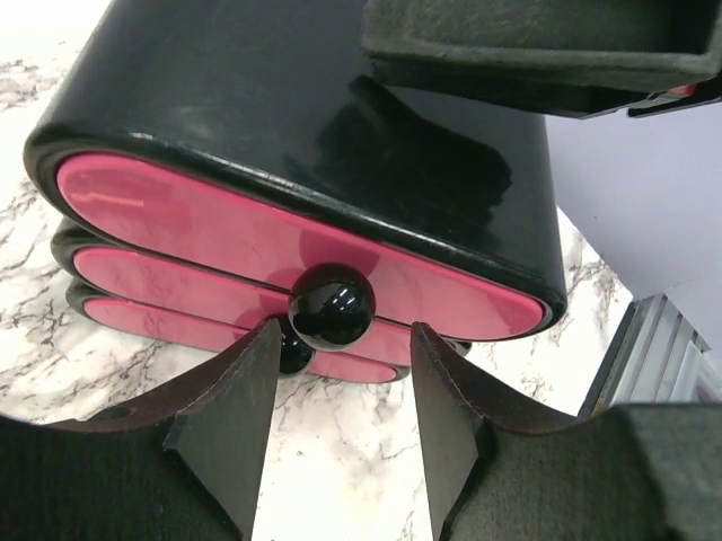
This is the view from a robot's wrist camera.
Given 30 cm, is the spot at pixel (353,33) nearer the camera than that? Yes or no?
Yes.
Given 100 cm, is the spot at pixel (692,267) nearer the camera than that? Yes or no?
Yes.
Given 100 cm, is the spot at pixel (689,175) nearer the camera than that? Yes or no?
Yes.
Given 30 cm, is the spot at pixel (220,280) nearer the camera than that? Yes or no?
Yes.
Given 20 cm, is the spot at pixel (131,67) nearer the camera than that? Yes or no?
Yes.
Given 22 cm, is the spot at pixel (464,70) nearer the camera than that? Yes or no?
Yes.
